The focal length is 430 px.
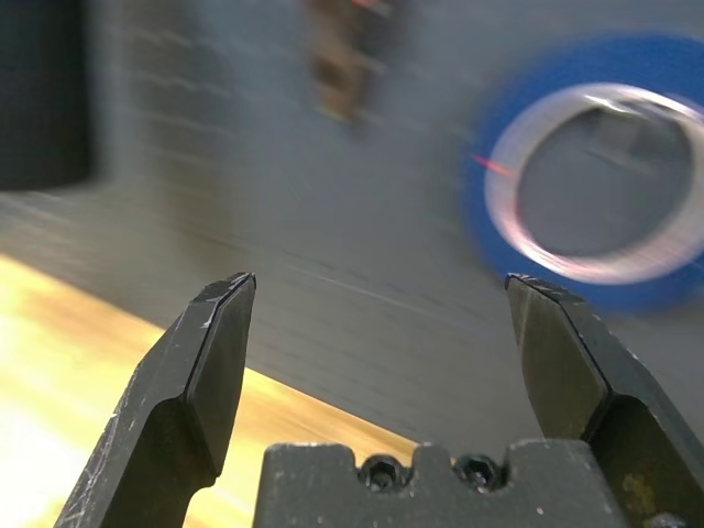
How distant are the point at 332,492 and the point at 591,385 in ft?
0.182

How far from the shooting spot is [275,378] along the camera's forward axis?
365mm

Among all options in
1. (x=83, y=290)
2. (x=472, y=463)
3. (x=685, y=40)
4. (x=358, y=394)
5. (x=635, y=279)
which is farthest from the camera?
(x=83, y=290)

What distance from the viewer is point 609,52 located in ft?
0.528

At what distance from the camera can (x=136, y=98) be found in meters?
0.283

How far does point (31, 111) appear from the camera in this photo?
0.196 m

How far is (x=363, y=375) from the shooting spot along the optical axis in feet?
1.032

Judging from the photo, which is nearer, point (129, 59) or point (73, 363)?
point (129, 59)

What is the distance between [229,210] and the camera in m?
0.295

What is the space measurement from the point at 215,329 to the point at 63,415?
322 millimetres

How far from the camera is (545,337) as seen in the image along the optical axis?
0.103 metres

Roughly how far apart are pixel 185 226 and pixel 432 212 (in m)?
0.190

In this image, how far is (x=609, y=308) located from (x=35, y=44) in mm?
288

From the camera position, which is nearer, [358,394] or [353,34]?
[353,34]

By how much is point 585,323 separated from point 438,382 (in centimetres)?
20.4

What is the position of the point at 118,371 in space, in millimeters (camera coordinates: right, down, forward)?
(-195, 93, 368)

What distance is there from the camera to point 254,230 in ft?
0.962

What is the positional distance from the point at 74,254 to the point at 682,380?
473 millimetres

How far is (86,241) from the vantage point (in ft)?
1.283

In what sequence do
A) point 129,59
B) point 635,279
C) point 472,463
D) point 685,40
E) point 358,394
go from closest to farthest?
1. point 472,463
2. point 685,40
3. point 635,279
4. point 129,59
5. point 358,394

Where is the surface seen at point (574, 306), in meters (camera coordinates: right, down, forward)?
(0.052, 0.010, 0.099)

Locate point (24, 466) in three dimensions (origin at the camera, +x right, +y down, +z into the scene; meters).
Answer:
(-0.221, 0.141, 0.295)

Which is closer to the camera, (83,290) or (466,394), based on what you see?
(466,394)
